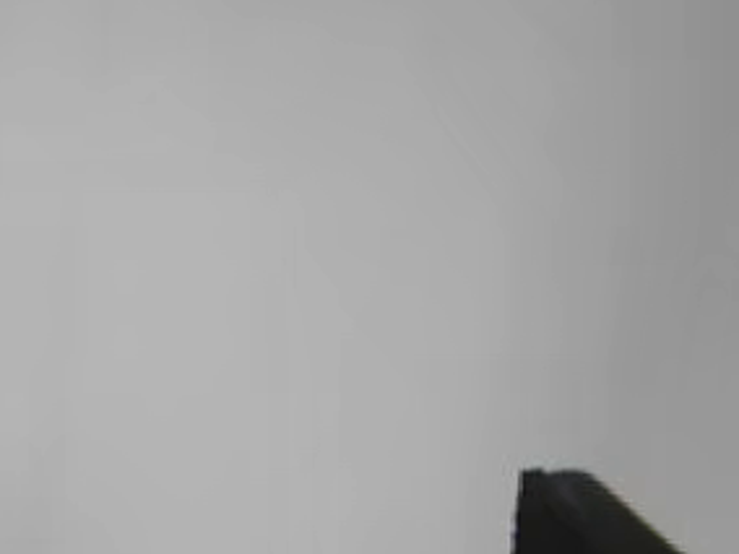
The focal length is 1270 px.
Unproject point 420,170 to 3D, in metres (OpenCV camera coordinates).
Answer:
(0.010, -0.021, 0.252)

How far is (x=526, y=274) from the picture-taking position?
258 mm

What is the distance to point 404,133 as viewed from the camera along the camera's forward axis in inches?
9.80

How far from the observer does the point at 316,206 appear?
0.255m

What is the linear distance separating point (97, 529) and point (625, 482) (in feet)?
0.383

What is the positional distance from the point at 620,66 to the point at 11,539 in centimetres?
16.9

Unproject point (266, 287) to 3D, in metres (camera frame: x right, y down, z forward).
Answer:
(-0.021, 0.002, 0.262)

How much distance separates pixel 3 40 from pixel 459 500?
0.443ft

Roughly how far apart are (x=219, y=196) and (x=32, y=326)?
0.051 meters

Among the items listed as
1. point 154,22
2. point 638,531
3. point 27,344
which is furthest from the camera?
point 27,344

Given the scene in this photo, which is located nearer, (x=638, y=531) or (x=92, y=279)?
(x=638, y=531)

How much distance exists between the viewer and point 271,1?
24.2 cm

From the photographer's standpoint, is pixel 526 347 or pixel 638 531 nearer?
pixel 638 531

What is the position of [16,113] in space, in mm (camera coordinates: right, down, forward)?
(-70, -33, 251)

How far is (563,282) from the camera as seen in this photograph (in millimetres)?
258

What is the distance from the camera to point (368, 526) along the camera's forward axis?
0.281 m

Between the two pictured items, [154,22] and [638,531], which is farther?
[154,22]

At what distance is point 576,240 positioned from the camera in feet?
0.837

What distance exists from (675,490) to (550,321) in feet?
0.152

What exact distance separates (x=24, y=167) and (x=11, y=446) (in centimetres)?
6.5

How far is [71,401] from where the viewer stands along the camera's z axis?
274mm

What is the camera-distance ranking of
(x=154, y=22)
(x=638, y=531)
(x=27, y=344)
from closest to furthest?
(x=638, y=531), (x=154, y=22), (x=27, y=344)

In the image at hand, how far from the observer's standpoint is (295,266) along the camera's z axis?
260 mm
